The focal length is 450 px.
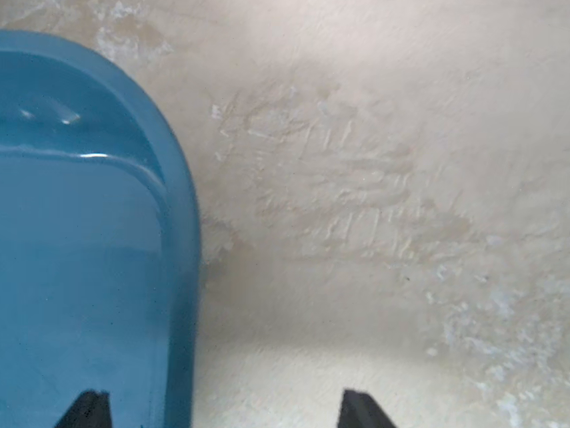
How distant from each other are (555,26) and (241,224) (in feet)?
0.43

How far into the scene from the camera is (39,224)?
0.16 m

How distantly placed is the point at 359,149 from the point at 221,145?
0.166ft

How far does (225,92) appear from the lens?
168 millimetres

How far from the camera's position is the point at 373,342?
0.16m

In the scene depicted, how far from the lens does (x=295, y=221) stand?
0.544 feet

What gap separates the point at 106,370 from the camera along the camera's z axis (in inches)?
6.24

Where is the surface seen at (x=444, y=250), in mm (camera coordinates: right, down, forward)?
(53, 11, 167)

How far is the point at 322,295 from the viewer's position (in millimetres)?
165

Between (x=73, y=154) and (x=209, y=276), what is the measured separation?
0.221 feet

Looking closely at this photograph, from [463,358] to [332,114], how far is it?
0.09 m

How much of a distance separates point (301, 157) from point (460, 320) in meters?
0.07

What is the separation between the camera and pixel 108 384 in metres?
0.16

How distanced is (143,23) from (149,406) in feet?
0.44

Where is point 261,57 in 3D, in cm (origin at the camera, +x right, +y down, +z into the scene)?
(-1.0, -5.6, 16.9)

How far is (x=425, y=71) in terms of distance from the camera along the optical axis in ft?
0.56

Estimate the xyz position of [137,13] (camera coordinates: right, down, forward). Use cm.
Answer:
(-6.0, -7.6, 16.9)

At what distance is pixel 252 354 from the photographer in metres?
0.16
